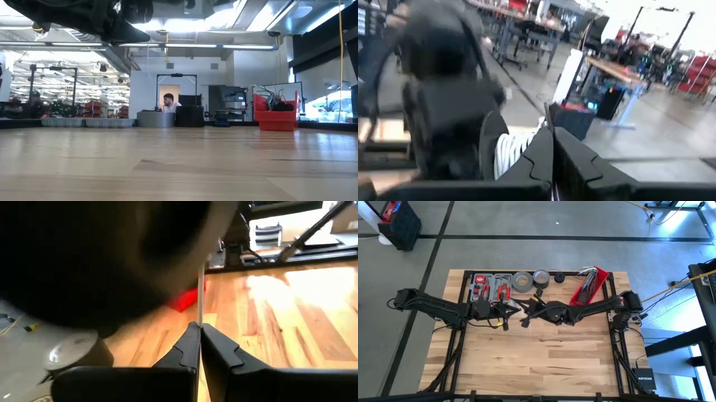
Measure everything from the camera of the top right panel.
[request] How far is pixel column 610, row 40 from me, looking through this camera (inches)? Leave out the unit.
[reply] 154.5
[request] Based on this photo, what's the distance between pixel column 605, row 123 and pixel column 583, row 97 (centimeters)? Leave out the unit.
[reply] 53.0
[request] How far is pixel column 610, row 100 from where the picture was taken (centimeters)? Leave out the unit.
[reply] 344.0
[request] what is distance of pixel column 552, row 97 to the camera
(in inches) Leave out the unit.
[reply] 146.2
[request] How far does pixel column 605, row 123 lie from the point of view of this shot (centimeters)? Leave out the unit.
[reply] 340.7
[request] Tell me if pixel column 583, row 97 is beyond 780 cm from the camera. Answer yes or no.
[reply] No.
